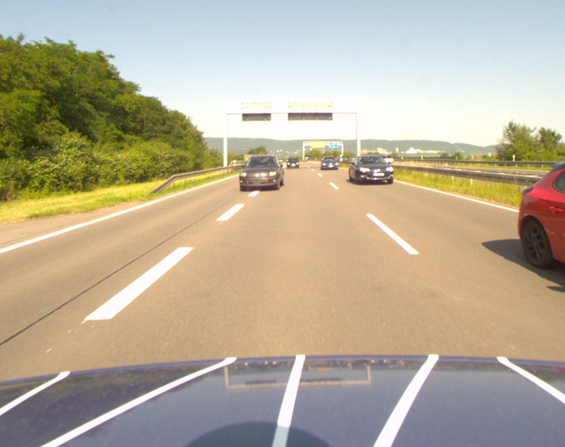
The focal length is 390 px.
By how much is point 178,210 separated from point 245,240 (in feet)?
18.9

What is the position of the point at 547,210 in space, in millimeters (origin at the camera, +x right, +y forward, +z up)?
(3246, 4685, 161)

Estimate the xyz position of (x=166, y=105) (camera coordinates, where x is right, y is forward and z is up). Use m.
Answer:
(-14.06, 46.78, 14.32)

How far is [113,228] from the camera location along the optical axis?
10375 millimetres

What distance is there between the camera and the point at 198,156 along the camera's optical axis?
150ft

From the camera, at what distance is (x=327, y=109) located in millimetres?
43669

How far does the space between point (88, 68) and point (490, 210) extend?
3509cm

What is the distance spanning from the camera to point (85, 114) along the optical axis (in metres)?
32.8

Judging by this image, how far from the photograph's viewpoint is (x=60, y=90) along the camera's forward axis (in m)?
28.0

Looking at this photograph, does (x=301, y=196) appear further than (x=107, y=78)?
No

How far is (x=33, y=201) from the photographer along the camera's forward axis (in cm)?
2161

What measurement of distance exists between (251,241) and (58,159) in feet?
73.7

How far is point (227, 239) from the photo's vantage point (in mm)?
8318

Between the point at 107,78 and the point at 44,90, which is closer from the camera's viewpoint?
the point at 44,90

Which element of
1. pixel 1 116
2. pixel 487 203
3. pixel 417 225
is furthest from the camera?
pixel 1 116

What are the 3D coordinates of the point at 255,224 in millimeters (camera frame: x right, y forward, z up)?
(-644, 9912, 23)

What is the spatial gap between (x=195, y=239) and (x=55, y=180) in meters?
20.4

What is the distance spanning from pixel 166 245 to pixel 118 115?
3890 centimetres

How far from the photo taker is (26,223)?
11606 millimetres

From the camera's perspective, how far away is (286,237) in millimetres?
8156

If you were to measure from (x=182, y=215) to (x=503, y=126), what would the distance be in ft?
150

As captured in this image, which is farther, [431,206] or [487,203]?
[431,206]

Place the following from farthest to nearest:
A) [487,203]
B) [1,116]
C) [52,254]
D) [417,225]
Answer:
[1,116], [417,225], [52,254], [487,203]
